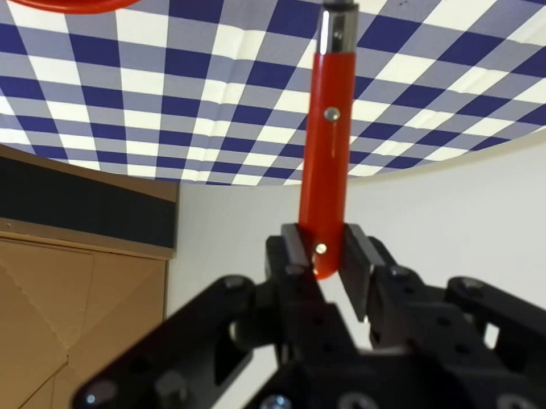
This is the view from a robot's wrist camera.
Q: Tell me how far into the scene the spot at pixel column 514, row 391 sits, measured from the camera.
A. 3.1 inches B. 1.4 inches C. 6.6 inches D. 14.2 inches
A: A. 3.1 inches
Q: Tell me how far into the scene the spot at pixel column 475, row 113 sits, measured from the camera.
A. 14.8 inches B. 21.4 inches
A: B. 21.4 inches
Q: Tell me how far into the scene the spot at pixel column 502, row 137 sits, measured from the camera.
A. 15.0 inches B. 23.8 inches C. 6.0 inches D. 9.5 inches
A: B. 23.8 inches
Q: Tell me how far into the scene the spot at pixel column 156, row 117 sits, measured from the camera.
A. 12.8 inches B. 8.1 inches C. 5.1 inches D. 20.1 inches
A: D. 20.1 inches
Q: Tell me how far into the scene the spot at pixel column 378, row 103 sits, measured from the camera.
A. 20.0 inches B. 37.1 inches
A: A. 20.0 inches
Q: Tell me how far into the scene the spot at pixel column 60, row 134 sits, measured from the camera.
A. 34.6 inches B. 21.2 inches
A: B. 21.2 inches
